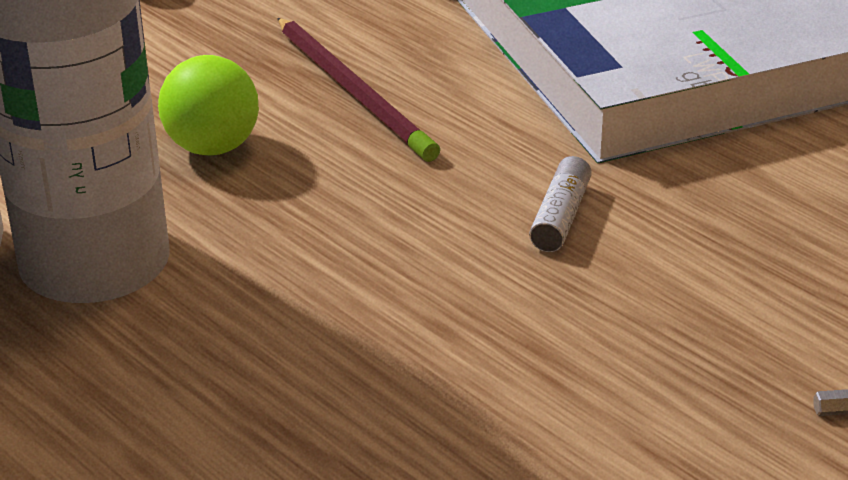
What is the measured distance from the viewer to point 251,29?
833 millimetres

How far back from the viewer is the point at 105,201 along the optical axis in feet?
2.093

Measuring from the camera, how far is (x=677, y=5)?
2.590 ft

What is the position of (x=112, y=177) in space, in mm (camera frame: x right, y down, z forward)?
(-115, -23, 634)

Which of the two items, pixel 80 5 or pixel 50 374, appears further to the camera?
pixel 50 374

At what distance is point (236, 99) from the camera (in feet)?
2.363

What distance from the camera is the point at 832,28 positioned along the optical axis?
30.35 inches

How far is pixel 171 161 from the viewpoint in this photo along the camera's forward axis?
2.431 ft

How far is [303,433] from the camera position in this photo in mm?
602

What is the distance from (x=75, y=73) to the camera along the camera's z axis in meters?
0.603

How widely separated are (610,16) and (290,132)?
0.510 feet

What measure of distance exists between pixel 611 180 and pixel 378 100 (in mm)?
112

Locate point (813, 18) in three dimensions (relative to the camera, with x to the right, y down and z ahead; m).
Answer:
(0.176, -0.100, 0.779)

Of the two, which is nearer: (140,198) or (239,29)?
(140,198)

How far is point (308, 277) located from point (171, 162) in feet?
0.340

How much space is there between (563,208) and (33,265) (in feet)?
0.684

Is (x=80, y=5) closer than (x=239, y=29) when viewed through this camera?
Yes
